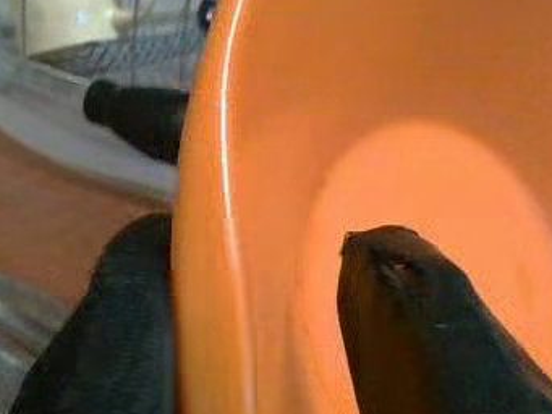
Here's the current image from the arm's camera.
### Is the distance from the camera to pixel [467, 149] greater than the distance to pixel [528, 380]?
yes

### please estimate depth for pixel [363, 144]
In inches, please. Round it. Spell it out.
six inches

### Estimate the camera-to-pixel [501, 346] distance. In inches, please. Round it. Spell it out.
three inches

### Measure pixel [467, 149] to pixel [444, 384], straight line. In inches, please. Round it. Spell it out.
five inches

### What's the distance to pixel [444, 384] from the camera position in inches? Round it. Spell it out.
three inches

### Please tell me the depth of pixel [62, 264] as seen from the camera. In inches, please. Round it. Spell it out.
twelve inches

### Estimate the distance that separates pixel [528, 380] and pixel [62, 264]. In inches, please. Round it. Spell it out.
eleven inches

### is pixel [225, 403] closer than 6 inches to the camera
yes

